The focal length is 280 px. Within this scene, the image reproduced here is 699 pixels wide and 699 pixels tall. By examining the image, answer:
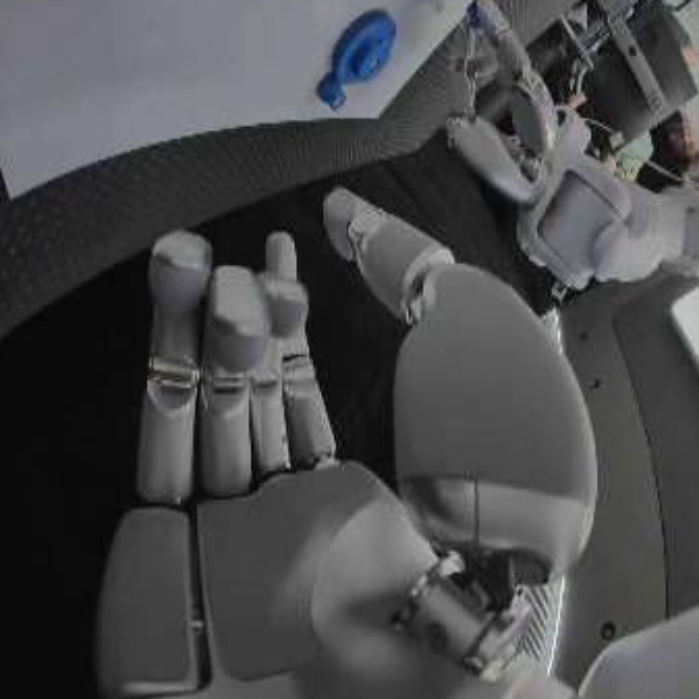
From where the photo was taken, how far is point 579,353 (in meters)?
2.344

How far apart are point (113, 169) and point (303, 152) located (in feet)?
0.712

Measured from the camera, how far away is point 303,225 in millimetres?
888

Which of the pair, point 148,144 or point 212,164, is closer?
point 148,144

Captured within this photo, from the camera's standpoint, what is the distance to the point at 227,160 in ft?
0.666

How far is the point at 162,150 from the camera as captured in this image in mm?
142

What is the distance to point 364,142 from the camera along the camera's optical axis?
38.2cm

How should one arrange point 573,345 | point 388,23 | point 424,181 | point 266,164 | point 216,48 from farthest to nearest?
point 573,345
point 424,181
point 266,164
point 388,23
point 216,48

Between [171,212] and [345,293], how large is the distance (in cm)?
78.3

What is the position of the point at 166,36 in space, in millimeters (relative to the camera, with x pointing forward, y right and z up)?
(78, -86, 115)

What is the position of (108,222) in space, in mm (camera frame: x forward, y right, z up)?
(149, -178, 69)

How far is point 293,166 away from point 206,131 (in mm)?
166

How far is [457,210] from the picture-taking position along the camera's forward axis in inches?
76.25

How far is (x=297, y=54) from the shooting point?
5.73 inches

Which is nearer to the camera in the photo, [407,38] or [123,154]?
[123,154]

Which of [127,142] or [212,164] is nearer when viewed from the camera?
[127,142]

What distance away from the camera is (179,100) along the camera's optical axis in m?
0.115

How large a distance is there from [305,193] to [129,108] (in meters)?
0.879

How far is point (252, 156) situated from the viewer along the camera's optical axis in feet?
0.739

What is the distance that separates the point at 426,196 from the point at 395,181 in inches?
13.33

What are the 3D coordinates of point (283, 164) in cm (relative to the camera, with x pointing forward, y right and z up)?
(27.8, -7.4, 16.5)

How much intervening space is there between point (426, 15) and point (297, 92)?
0.473 feet

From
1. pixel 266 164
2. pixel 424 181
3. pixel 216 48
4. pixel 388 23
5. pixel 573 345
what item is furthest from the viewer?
pixel 573 345
